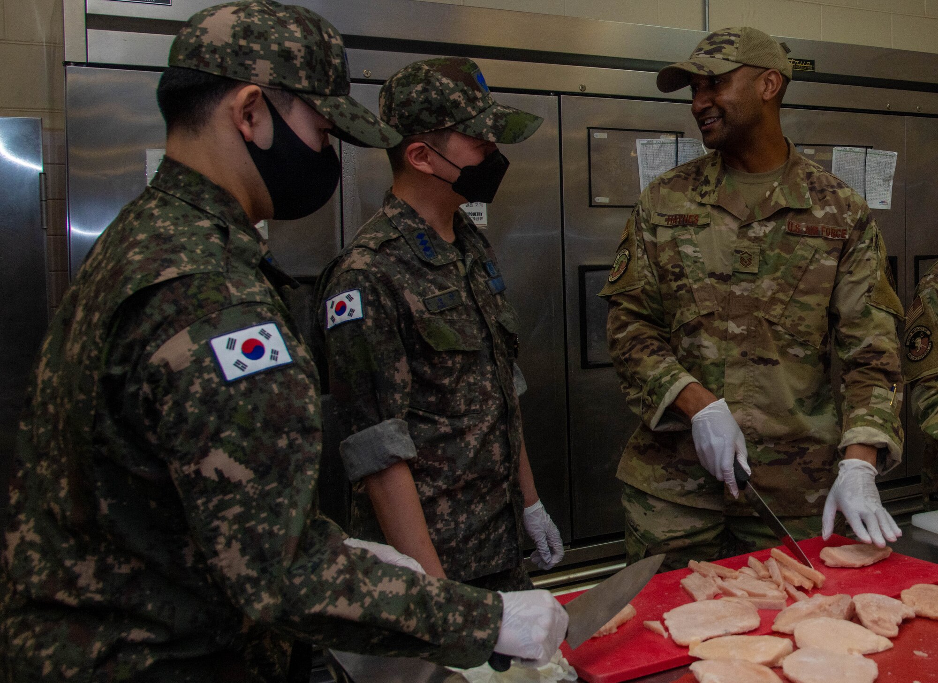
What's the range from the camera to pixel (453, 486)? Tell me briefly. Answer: 183 cm or so.
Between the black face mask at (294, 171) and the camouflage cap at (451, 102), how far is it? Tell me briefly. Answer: roughly 55 cm
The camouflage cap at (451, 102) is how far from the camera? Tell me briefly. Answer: Roughly 188 cm from the viewpoint.
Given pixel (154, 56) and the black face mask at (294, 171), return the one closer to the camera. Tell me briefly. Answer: The black face mask at (294, 171) is closer to the camera.
